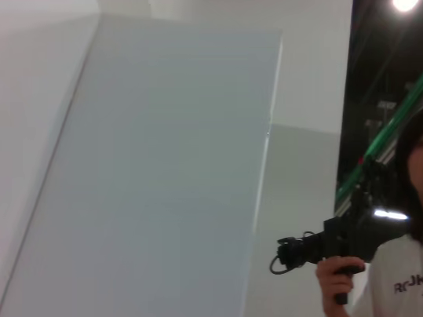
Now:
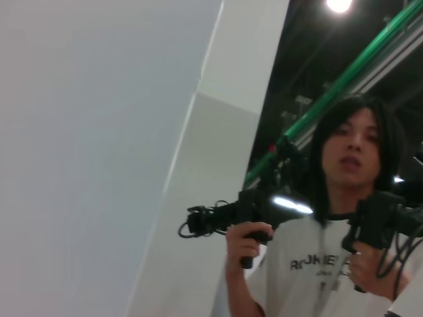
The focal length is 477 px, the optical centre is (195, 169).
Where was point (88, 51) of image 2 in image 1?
[161, 113]
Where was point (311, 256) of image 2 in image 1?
[414, 277]
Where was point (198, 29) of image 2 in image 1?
[259, 73]
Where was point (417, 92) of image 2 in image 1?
out of view
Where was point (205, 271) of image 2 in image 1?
[307, 299]
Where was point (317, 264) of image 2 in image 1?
[422, 284]
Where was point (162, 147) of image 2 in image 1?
[241, 192]
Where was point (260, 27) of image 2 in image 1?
[326, 46]
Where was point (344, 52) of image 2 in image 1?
[422, 50]
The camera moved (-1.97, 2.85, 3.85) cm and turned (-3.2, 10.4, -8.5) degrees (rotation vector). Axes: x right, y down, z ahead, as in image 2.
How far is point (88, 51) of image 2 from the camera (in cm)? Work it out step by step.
Same point in image 1: (161, 113)
Lens distortion: small
With the camera's turn undone = (161, 113) rotated by (3.2, -10.4, 8.5) degrees = (83, 73)
Shift in y = 73 - 51 = 22 px
Pixels from centre = 73 - 169 = -96 px
Depth = (focal length * move down - pixels from centre * move ahead) / shift = (477 * 2.85 - (-96) * 3.85) / 22 = (1359.45 - (-369.6)) / 22 = 1729.05 / 22 = 78.6 cm
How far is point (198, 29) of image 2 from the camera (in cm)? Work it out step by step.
Same point in image 1: (259, 73)
Lens distortion: small
With the camera's turn undone = (259, 73) rotated by (3.2, -10.4, 8.5) degrees = (188, 50)
Shift in y = 50 - 29 = 21 px
Pixels from centre = 50 - 169 = -119 px
Depth = (focal length * move down - pixels from centre * move ahead) / shift = (477 * 2.85 - (-119) * 3.85) / 21 = (1359.45 - (-458.15)) / 21 = 1817.6 / 21 = 86.6 cm
